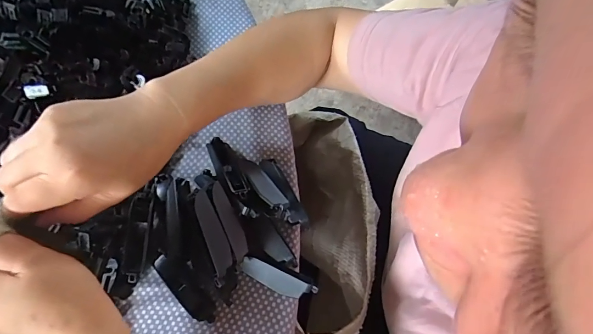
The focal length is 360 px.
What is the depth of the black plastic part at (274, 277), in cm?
29.5
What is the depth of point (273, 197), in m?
0.306
